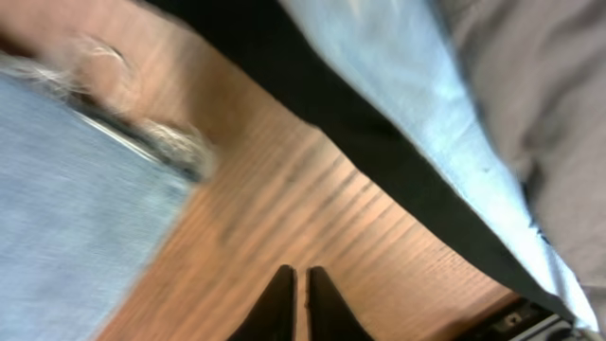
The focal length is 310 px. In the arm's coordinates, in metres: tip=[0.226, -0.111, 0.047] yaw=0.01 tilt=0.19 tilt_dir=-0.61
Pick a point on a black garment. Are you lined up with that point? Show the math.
Black garment: pixel (249, 28)
Going straight down, the gripper lands at: (281, 184)
Offset right in the picture ≈ -0.009 m
Offset up in the picture ≈ 0.066 m
Picture right, in the arm's axes = (cos(yaw), sin(yaw)) = (cos(0.01), sin(0.01)) = (1.000, 0.010)
Picture up, in the arm's axes = (-sin(yaw), cos(yaw)) = (-0.010, 1.000)
Move = offset right × picture right + offset up × picture up = -0.009 × (1.000, 0.010) + 0.066 × (-0.010, 1.000) = (-0.010, 0.066) m
Target = tip + move = (0.226, -0.111) + (-0.010, 0.066) = (0.216, -0.045) m
Distance to move = √((-0.010)² + 0.066²) = 0.067 m
Lined up (within 0.02 m)? 0.067 ≥ 0.02, so no
